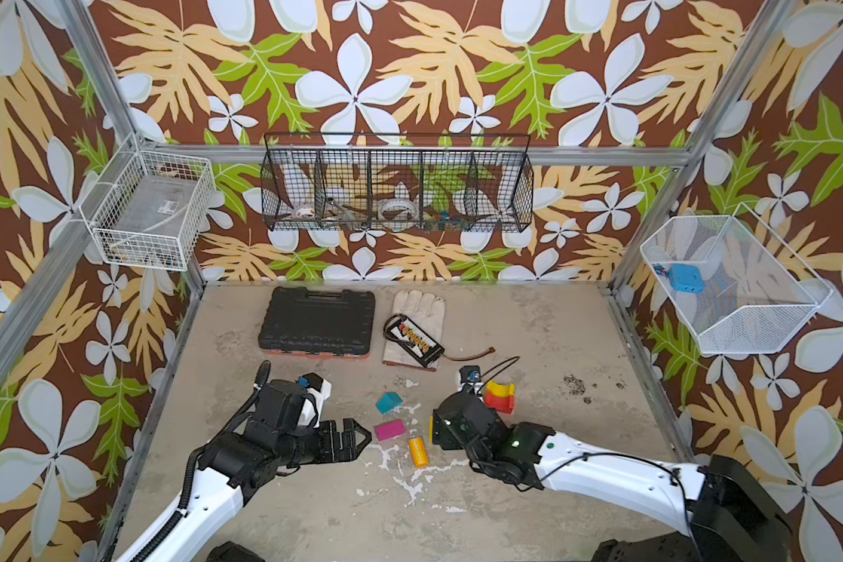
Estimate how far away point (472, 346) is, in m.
1.090
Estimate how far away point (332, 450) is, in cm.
67.9
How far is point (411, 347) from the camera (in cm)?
105.5
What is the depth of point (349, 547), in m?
0.811
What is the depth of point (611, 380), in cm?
103.7
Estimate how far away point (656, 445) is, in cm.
94.6
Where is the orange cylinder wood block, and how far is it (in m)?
(420, 456), 0.902 m
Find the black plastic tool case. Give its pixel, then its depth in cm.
(296, 321), 109.4 cm
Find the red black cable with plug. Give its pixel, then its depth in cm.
(491, 349), 108.3 cm
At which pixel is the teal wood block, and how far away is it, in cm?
(385, 404), 97.7 cm
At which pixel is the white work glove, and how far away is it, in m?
(426, 310), 1.151 m
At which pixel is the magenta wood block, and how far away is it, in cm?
(385, 431), 95.8 cm
